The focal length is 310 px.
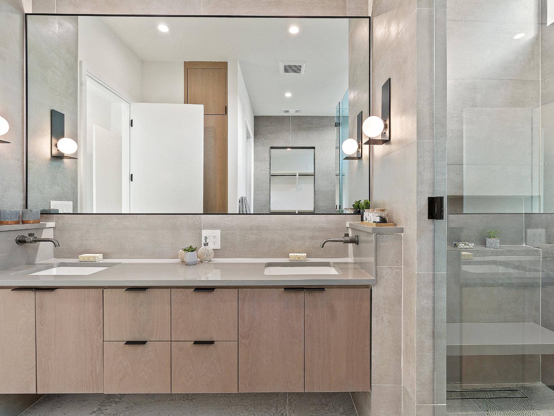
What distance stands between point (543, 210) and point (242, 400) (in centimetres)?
185

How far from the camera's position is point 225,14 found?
2.11 m

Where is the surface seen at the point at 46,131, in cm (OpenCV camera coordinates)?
(-152, -51, 209)

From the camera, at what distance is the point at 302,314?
1553 millimetres

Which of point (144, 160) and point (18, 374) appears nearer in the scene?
point (18, 374)

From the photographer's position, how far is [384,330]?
1546 millimetres

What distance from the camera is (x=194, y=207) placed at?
2.08 metres

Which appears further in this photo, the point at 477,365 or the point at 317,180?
the point at 317,180

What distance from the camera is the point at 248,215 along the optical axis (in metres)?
2.08

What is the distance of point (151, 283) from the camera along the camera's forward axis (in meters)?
1.54

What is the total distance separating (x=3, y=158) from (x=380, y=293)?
2.32 metres

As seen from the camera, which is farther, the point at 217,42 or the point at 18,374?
the point at 217,42

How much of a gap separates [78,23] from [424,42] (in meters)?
2.19

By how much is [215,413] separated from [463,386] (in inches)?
52.3

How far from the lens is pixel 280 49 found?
2.09 meters

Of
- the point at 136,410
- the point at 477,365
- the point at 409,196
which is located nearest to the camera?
the point at 477,365

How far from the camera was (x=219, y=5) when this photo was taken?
2.12 metres

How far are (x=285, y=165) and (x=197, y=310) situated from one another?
1.07 meters

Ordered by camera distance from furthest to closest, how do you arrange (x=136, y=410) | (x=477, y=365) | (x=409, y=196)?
(x=136, y=410) → (x=409, y=196) → (x=477, y=365)

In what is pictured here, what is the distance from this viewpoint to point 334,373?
1544 millimetres

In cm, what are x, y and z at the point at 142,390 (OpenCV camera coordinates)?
(-67, 91, 156)

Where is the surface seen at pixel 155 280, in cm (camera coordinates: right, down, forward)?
(-60, 36, 155)

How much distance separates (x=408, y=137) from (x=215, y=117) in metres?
1.25
